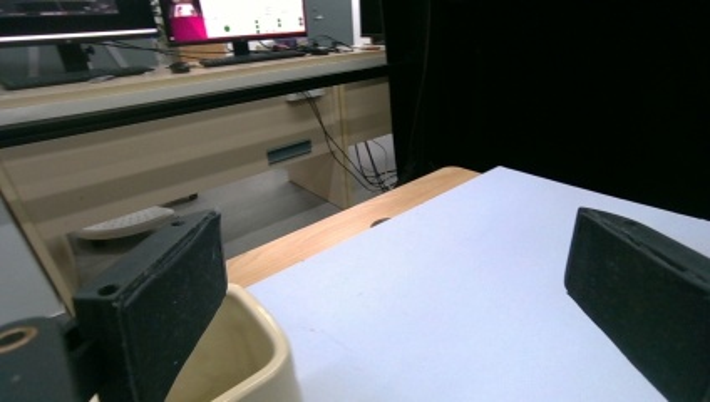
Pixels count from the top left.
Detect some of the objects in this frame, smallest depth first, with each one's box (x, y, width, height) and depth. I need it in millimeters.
beige plastic container: [166, 285, 135, 117]; 222 mm
wooden desk: [226, 168, 251, 118]; 442 mm
black curtain: [383, 0, 327, 218]; 994 mm
wooden desk: [0, 52, 392, 188]; 1164 mm
black computer mouse: [167, 62, 24, 12]; 1274 mm

